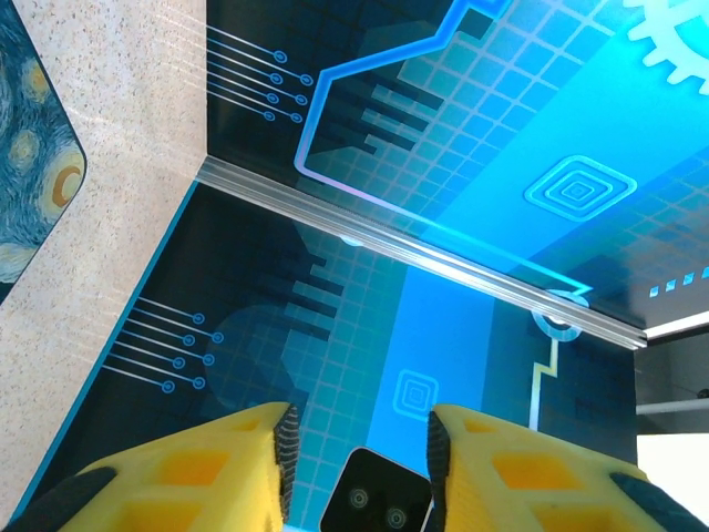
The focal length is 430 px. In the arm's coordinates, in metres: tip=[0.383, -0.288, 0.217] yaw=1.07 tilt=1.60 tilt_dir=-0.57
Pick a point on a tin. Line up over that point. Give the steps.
Tin: at (28, 166)
Going straight down, the gripper lands: left of the picture
Offset right in the picture ≈ -0.027 m, ignoring height (the point only appears right of the landing spot because of the viewpoint)
Offset up in the picture ≈ -0.094 m
Picture right, in the arm's axes = (cos(yaw), sin(yaw)) = (cos(1.07), sin(1.07)) = (0.480, 0.877)
Picture up, in the arm's axes = (-sin(yaw), cos(yaw)) = (-0.877, 0.480)
Move = offset right × picture right + offset up × picture up = -0.027 × (0.480, 0.877) + (-0.094) × (-0.877, 0.480) = (0.069, -0.069) m
New position = tip + move = (0.383, -0.288) + (0.069, -0.069) = (0.452, -0.357) m
Distance to move = √(0.069² + (-0.069)²) = 0.098 m
Lined up before moving (within 0.02 m)? 0.098 ≥ 0.02, so no
